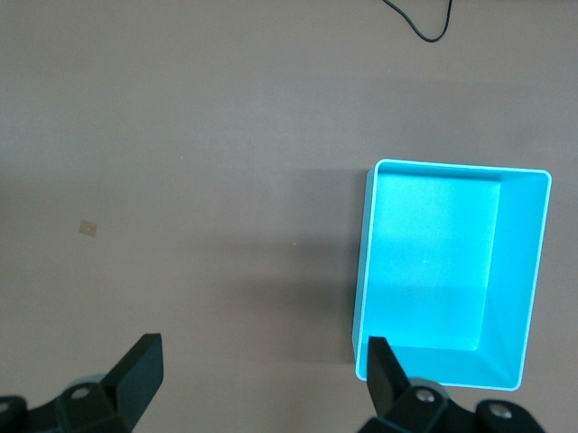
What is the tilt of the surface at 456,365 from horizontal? About 87°
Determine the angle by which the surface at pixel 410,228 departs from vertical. About 90°
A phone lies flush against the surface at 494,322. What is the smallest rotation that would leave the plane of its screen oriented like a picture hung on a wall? About 1°
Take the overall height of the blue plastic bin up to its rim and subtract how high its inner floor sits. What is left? About 10.1 cm
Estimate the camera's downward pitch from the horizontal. About 85°
